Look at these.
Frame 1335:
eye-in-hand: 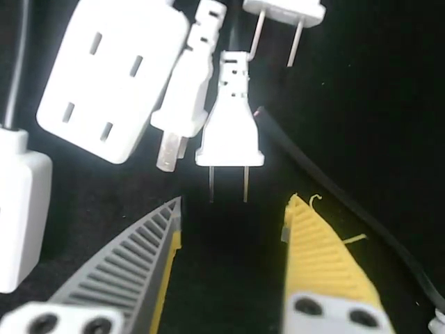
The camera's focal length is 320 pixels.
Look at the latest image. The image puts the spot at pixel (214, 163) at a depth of 11 centimeters.
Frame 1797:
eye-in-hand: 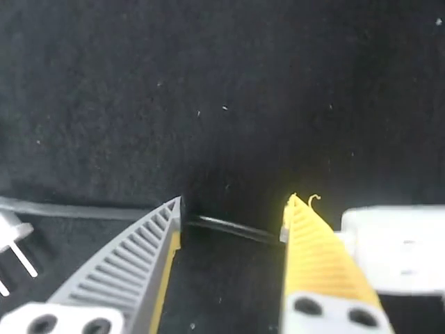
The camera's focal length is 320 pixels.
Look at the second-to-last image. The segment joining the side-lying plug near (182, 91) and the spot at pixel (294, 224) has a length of 6 centimeters.
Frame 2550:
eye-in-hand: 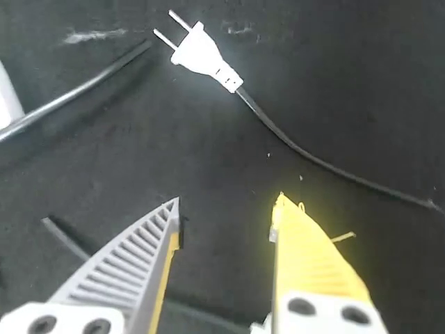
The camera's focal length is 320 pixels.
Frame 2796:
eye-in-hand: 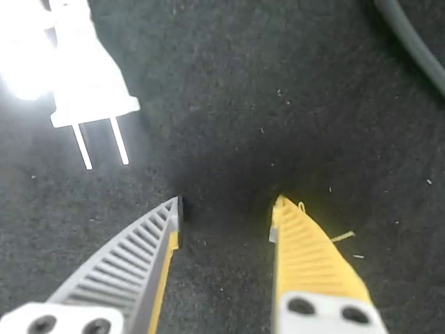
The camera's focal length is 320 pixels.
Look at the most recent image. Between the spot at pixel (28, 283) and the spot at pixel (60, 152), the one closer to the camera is the spot at pixel (60, 152).
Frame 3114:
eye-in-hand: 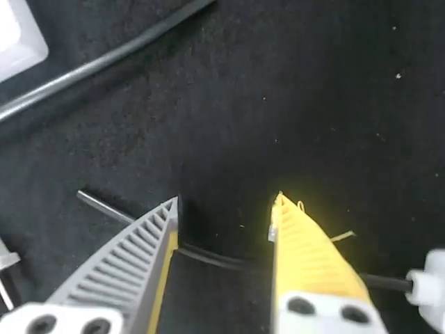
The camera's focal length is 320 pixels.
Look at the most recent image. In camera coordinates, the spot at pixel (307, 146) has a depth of 12 centimeters.
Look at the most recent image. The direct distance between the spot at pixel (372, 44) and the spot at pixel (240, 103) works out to 5 centimeters.
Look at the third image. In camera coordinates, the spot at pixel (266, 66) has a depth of 18 centimeters.
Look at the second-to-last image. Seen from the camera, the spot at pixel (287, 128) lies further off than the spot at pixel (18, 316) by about 4 centimeters.
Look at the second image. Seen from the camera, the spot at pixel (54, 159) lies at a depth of 13 centimeters.
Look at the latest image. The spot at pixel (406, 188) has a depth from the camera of 12 centimeters.
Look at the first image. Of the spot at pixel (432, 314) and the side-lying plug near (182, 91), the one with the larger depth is the spot at pixel (432, 314).
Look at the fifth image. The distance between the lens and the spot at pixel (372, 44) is 12 centimeters.
